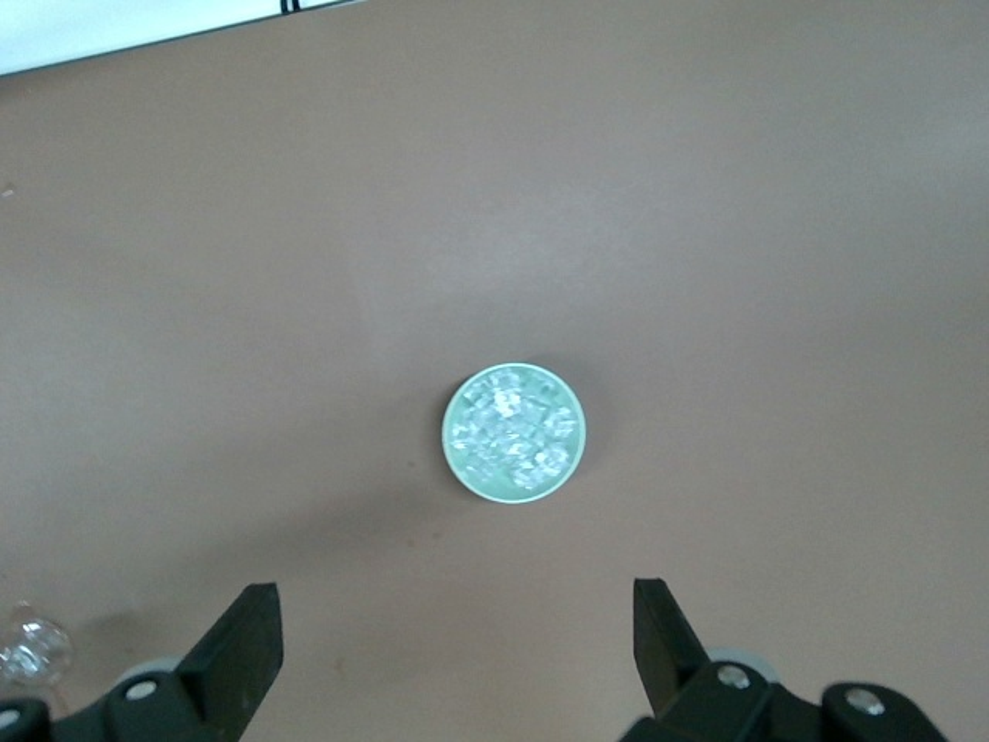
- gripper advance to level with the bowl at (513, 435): 16 in
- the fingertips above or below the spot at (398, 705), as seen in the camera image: above
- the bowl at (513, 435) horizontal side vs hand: right
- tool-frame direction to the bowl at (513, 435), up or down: down
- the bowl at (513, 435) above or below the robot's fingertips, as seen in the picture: above
